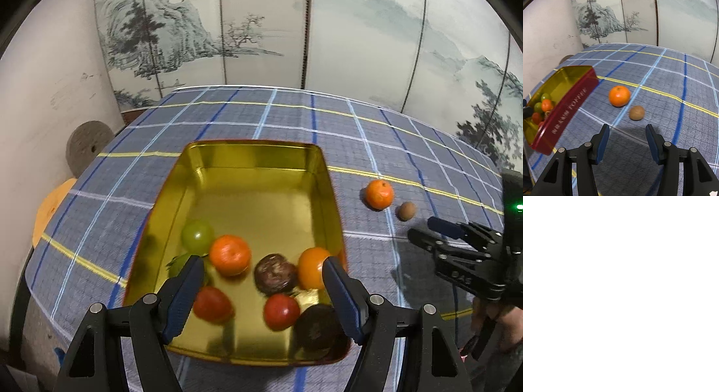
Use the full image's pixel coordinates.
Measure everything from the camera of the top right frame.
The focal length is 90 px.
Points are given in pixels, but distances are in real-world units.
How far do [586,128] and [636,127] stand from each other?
91 mm

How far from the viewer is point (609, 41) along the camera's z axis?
1144mm

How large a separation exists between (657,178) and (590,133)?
130 mm

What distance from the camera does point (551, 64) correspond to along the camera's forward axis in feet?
3.913

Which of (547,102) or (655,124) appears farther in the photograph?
(547,102)

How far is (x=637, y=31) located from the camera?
766 millimetres

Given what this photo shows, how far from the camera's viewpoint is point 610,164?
10.8 cm

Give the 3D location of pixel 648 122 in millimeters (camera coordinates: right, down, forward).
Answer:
(45, 40, 147)

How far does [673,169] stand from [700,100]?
18.9 cm

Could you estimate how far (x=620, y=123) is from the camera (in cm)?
15.3

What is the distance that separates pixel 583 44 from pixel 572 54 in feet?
0.935

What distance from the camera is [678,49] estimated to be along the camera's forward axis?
1.903 ft

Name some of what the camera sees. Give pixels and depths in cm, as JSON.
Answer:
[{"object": "loose tangerine", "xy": [619, 95], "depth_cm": 16.1}, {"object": "small brown fruit", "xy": [637, 113], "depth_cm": 14.0}]

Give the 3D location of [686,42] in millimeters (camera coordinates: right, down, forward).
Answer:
(499, -450, 488)

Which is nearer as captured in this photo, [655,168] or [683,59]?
[655,168]

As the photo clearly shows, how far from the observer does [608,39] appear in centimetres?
113.3

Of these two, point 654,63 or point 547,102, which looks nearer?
point 547,102

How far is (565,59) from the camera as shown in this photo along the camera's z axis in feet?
4.365
